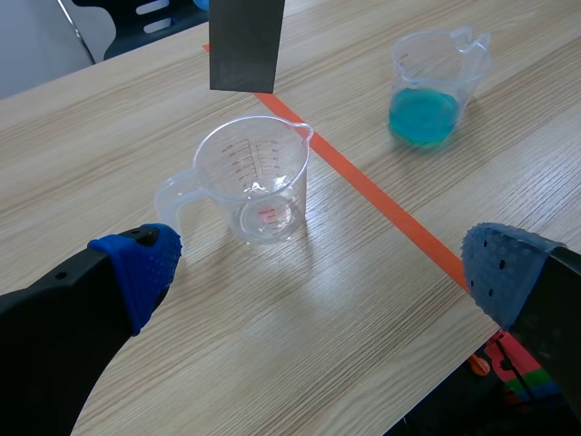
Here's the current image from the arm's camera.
> I'm wondering how far the point at x=92, y=216 is from the point at x=436, y=98.
A. 13.3 centimeters B. 37.4 centimeters C. 18.8 centimeters D. 26.5 centimeters
B.
> Checking: how far is the point at x=208, y=364 from my camera right now?
A. 27.8 centimeters B. 14.6 centimeters C. 99.9 centimeters D. 52.7 centimeters
A.
> Give the depth of the point at x=342, y=277 relative to the camera.
A. 54.5 centimeters B. 31.4 centimeters
B.
> Estimate depth: the point at x=92, y=216.
A. 36.5 centimeters B. 18.8 centimeters
A.
> Where along the depth axis is the point at x=324, y=178, counting from the camera?
A. 89.7 centimeters B. 37.9 centimeters C. 58.3 centimeters D. 138.0 centimeters
B.
> In terms of distance from the camera, does the point at x=436, y=98 exceed the point at x=117, y=40?
A. No B. Yes
A.
> What depth would a depth sensor at the camera report for the point at x=90, y=126?
A. 76.1 centimeters B. 26.1 centimeters C. 129.9 centimeters D. 44.6 centimeters
D.
